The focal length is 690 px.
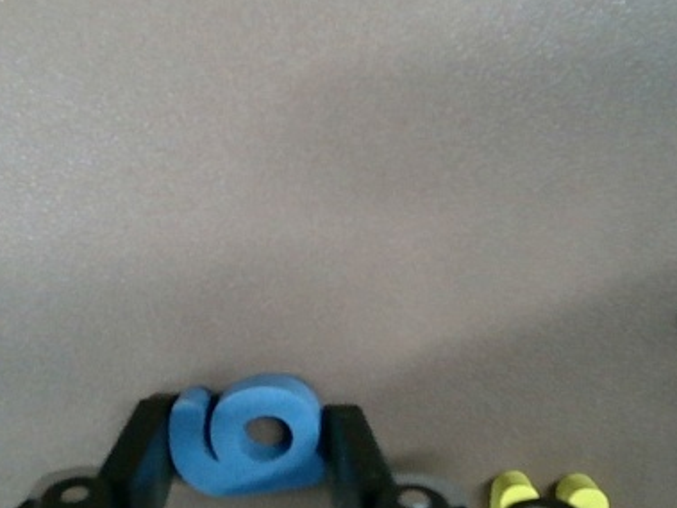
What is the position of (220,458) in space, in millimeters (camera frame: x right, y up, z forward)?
(-24, -42, 145)

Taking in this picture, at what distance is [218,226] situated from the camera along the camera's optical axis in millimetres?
150

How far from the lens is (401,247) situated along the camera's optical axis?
5.97 inches

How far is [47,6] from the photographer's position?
0.464 ft

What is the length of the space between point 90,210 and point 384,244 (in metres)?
0.065

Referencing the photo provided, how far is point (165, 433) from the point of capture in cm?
14.7

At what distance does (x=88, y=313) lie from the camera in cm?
15.3

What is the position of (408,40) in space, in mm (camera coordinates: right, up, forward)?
(15, 45, 144)

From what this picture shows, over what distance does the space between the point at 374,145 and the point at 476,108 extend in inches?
0.90

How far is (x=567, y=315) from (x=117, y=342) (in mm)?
99

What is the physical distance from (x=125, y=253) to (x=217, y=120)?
0.036 m

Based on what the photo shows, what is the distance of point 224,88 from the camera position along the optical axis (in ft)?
0.476

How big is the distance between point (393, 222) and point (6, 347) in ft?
0.300

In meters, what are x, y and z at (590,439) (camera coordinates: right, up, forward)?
(0.055, -0.040, 0.160)

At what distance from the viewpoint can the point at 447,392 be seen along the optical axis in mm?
157

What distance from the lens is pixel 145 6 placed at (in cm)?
14.2

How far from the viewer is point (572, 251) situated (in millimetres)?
152

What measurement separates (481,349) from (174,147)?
0.263ft
